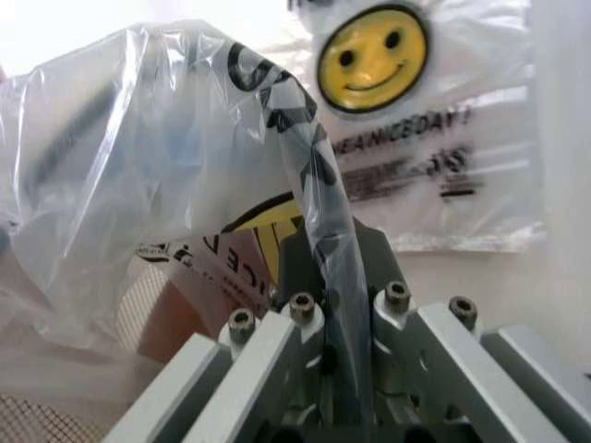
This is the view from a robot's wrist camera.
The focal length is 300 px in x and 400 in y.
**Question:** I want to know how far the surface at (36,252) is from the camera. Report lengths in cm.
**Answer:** ~15.7 cm

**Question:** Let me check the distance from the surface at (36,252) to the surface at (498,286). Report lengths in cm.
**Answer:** ~46.3 cm

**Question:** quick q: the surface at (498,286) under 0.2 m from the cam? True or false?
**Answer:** false

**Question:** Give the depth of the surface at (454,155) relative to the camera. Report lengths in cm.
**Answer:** ~34.1 cm

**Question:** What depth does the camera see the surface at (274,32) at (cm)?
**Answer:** ~38.0 cm

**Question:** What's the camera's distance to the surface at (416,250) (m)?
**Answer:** ~0.385 m

